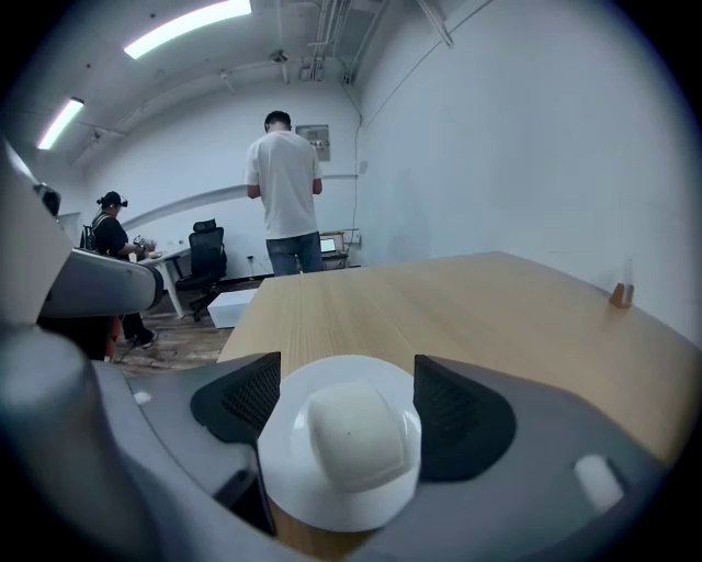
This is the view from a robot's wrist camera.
depth to the spot at pixel (239, 279): 2.14 m
proximity winner the spot at pixel (212, 190) vs the spot at pixel (399, 271): the spot at pixel (399, 271)
the spot at pixel (399, 271) / the spot at pixel (337, 133) distance: 2.20 m
line length the spot at pixel (346, 246) to the spot at pixel (239, 279): 1.59 m
depth of the spot at pixel (329, 347): 0.21 m
farther object (the spot at pixel (346, 246) | the spot at pixel (208, 310)): the spot at pixel (346, 246)
